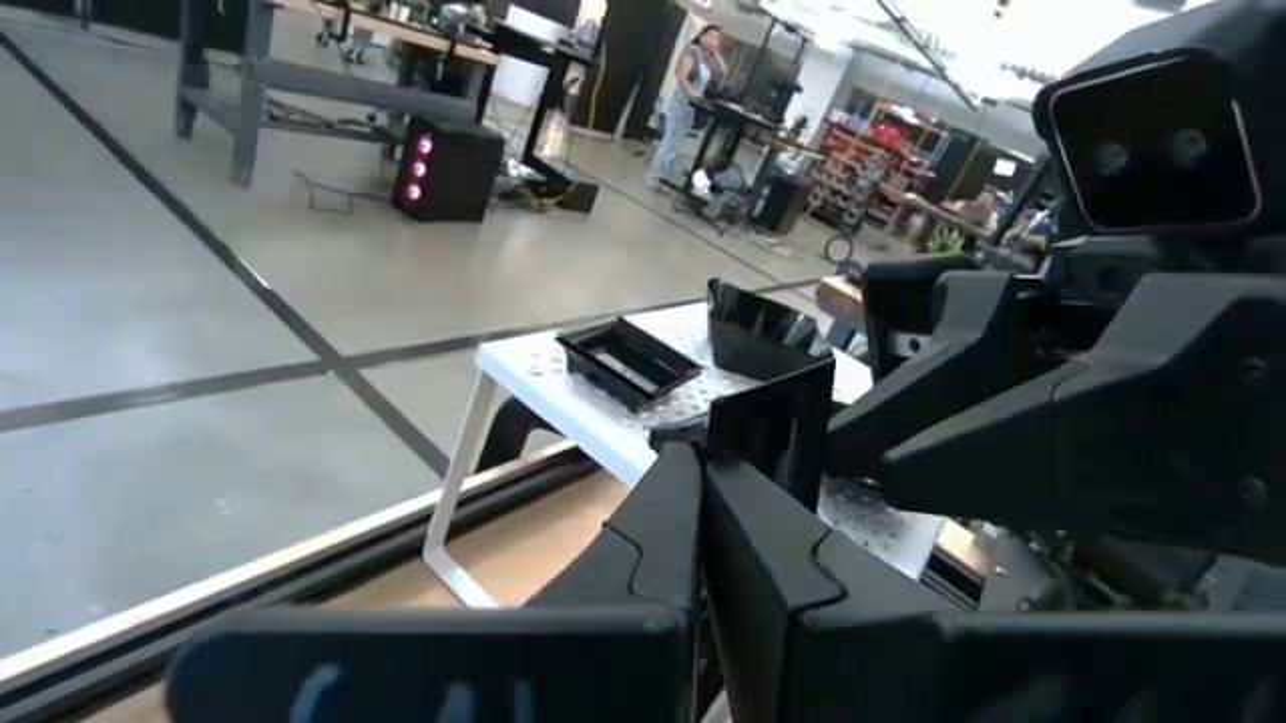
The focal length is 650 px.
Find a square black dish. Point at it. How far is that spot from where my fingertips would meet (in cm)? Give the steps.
Where the fingertips would meet: at (707, 481), depth ≈ 11.0 cm
Square black dish: at (623, 360), depth ≈ 34.5 cm
Ahead = object depth - fingertip depth = 34.5 - 11.0 = 23.5 cm
Right of the fingertips ≈ -2.2 cm
Down from the fingertips ≈ -2.3 cm
Total distance = √(ahead² + right² + down²) = √(23.5² + (-2.2)² + (-2.3)²) = 23.7 cm
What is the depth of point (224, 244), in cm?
235.5
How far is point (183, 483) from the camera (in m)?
1.39
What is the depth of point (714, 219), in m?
5.12
